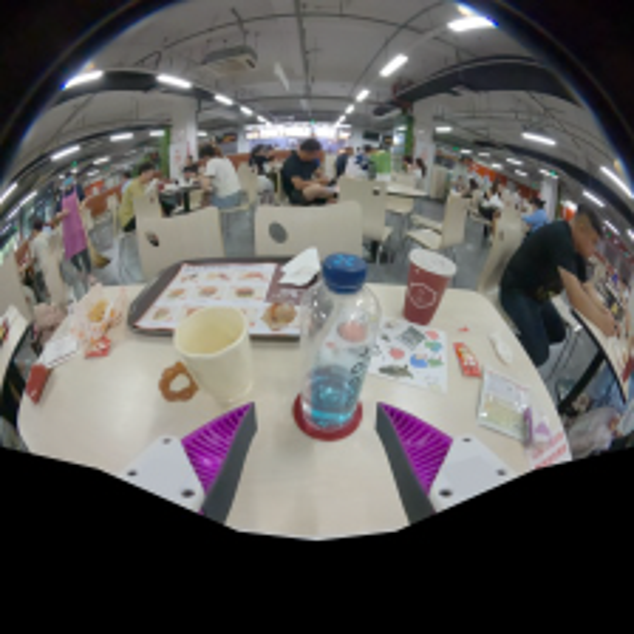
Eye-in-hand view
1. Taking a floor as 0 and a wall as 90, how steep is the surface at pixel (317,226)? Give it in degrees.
73 degrees.
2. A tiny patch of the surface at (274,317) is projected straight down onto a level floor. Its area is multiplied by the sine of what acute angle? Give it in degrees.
89 degrees.
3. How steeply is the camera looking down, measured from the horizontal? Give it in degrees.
39 degrees.
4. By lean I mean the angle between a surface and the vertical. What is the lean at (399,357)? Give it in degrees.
89 degrees.
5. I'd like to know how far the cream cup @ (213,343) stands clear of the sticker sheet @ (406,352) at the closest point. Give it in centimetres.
17.4 cm.
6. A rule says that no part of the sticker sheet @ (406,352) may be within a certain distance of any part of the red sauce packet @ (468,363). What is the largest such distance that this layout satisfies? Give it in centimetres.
1.5 cm.
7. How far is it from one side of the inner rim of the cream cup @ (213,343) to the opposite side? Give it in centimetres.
8.3 cm.
